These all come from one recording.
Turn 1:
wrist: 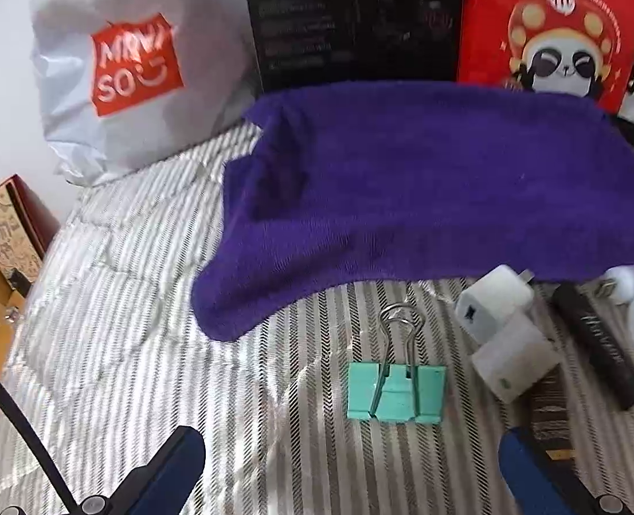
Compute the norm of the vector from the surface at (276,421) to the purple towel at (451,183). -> Somewhere around 0.20 meters.
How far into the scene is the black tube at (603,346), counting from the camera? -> The depth is 0.13 meters.
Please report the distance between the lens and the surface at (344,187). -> I'd say 0.25 meters.
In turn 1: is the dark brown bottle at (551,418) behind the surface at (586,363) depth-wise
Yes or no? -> No.
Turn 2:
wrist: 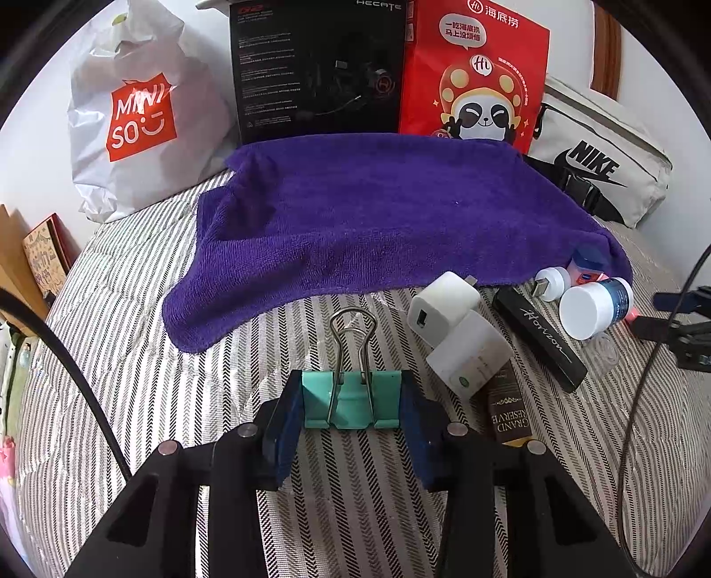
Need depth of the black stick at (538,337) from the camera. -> 0.13 meters.
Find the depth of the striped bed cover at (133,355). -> The striped bed cover at (133,355) sits about 0.13 meters away.
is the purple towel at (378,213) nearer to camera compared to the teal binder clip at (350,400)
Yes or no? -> No.
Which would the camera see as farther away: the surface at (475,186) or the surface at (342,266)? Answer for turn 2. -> The surface at (475,186), it's more distant.
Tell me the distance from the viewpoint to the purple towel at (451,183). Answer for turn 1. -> Around 0.24 meters.
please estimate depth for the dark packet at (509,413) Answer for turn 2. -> That's 0.10 meters.
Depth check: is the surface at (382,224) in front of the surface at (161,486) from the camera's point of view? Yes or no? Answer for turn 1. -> No.
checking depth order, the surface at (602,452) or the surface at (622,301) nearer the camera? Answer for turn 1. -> The closer one is the surface at (602,452).
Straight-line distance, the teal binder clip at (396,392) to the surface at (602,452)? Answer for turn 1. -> The distance is about 0.11 meters.
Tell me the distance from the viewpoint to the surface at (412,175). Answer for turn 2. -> The depth is 0.26 meters.
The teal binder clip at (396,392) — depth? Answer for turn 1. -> That's 0.14 meters.
